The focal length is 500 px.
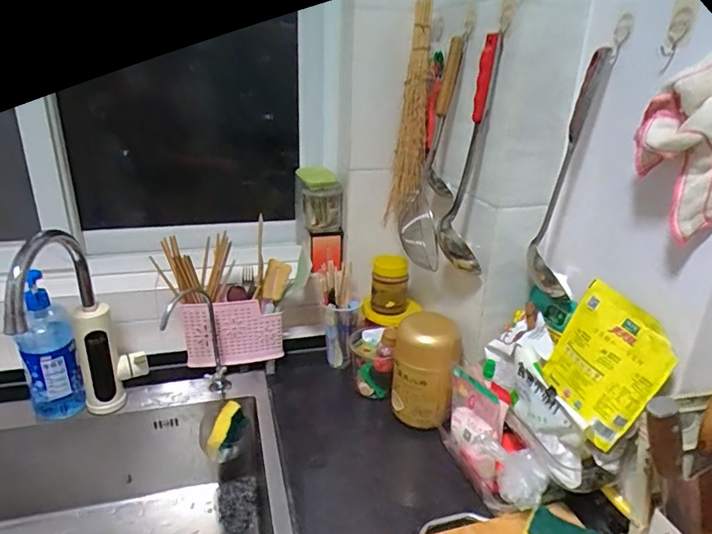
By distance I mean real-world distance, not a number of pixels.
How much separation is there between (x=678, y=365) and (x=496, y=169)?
14.11 inches

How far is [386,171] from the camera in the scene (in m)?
1.009

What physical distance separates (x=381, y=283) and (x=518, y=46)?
0.466 m

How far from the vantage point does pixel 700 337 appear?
588mm

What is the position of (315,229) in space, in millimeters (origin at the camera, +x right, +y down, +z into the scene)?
(-80, -73, 990)

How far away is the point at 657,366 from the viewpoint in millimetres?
592

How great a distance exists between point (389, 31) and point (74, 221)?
0.695 metres

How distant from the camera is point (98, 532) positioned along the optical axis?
0.873 meters

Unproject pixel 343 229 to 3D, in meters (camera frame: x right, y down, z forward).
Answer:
(-0.026, -0.076, 1.021)

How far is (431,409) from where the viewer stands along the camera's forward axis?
32.69 inches

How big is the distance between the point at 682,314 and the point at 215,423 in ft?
2.331

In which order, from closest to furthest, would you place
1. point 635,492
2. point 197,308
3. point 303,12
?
1. point 635,492
2. point 197,308
3. point 303,12

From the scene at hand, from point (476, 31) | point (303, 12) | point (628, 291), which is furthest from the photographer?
point (303, 12)

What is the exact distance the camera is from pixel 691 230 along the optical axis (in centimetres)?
54.9

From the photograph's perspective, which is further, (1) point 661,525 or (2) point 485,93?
(2) point 485,93

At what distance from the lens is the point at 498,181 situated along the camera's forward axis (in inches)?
30.30

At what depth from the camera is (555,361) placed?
27.69 inches

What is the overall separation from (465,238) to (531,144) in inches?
7.39

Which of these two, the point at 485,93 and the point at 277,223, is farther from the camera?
the point at 277,223

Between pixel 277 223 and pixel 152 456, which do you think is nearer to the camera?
pixel 152 456

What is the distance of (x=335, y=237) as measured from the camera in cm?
101.6

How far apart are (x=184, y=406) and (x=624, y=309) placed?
28.42 inches

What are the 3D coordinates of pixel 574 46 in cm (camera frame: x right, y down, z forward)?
(31.0, -31.2, 71.0)
